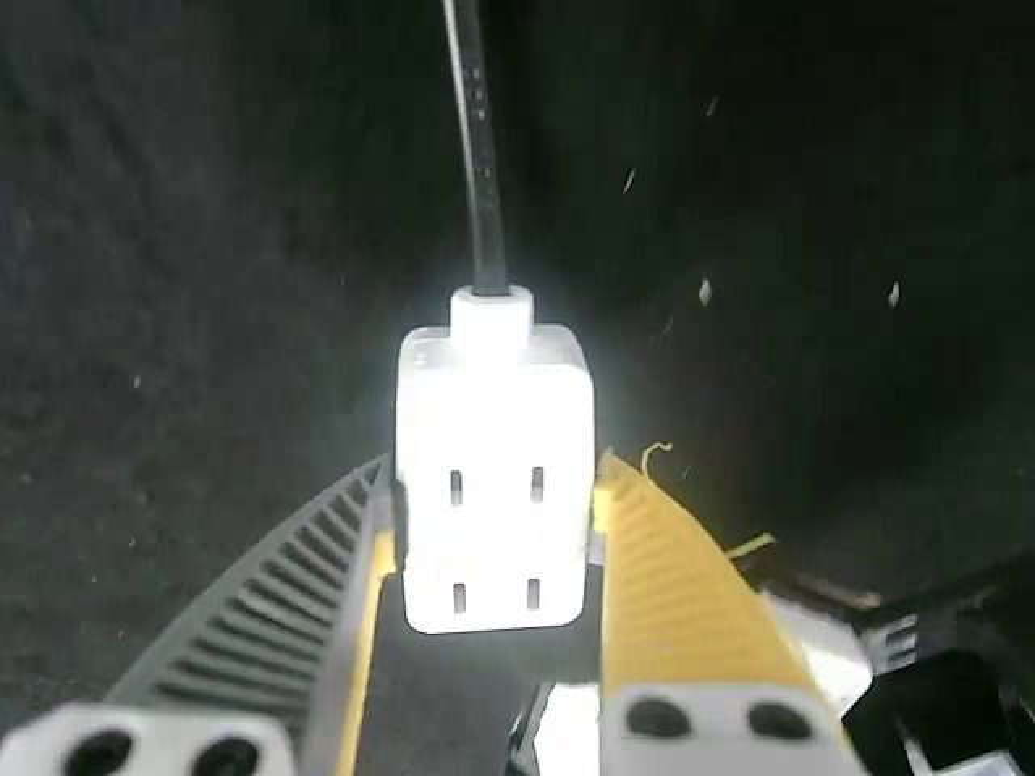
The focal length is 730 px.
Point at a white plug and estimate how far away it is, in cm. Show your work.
Position in the image: (494, 395)
Endpoints: (396, 461), (593, 456)
Apparent size = sqrt((593 - 396)^2 + (461 - 456)^2) = 197 px
True size: about 3.1 cm
Distance = focal length * true size / apparent size = 730 * 3.1 / 197 = 11.5 cm
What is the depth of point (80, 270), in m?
0.12
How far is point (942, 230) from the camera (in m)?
0.14
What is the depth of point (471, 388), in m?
0.11
